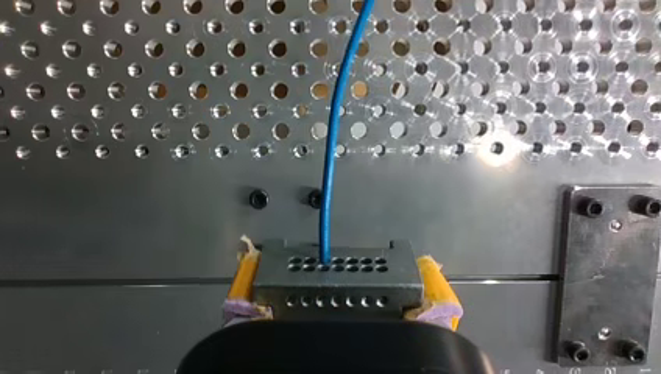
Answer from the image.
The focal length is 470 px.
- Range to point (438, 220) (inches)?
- About 9.7 inches.
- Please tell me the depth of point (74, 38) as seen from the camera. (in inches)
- Close to 9.0 inches.
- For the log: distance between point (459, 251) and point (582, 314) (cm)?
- It comes to 7.4 centimeters.
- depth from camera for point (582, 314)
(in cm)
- Roughly 25.2 centimeters from the viewpoint.
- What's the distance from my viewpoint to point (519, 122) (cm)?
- Looks like 23.7 centimeters.
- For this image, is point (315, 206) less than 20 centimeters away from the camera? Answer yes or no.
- no
